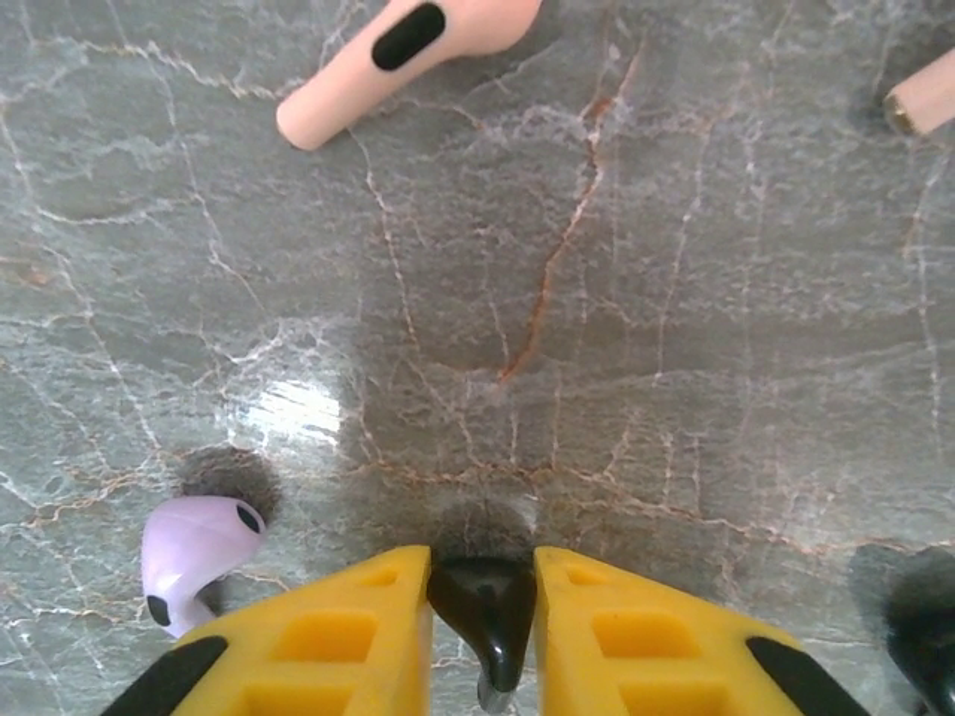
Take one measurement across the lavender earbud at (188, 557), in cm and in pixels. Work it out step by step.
Real size ≈ 2.0 cm
Edges: (154, 618), (224, 497)
Apparent size = √((224 - 154)² + (618 - 497)²) = 140 px
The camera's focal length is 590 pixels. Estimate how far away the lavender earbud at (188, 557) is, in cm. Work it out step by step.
Distance from the camera = focal length × real size / apparent size = 590 × 2.0 / 140 = 8.4 cm
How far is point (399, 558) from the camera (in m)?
0.084
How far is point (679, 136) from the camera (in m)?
0.066
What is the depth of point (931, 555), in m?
0.085
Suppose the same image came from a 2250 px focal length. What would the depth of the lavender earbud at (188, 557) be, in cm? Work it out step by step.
Distance from the camera = focal length × real size / apparent size = 2250 × 2.0 / 140 = 32.1 cm
